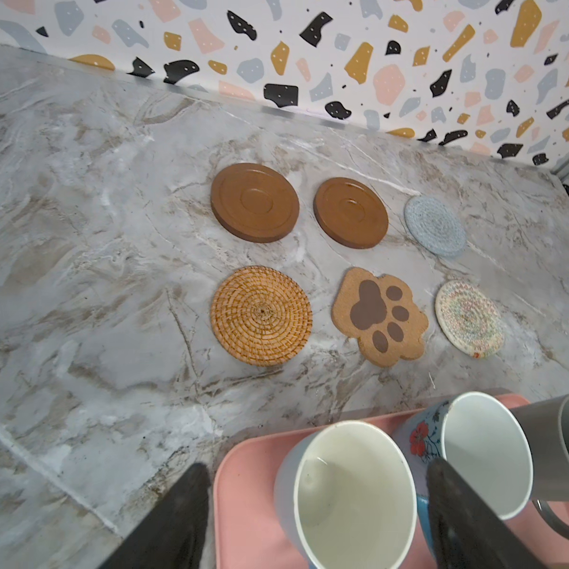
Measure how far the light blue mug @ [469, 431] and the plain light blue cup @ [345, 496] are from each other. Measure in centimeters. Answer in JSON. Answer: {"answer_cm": 11.8}
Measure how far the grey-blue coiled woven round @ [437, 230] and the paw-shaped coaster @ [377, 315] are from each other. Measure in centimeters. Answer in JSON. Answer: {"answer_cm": 19.0}
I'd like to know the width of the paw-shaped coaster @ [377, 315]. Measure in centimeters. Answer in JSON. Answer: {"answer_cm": 12.5}
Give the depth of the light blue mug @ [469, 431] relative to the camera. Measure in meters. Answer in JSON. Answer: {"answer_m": 0.277}
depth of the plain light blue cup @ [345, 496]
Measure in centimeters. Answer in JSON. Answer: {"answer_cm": 26.3}
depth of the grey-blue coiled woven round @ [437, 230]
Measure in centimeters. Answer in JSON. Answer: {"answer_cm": 48.4}
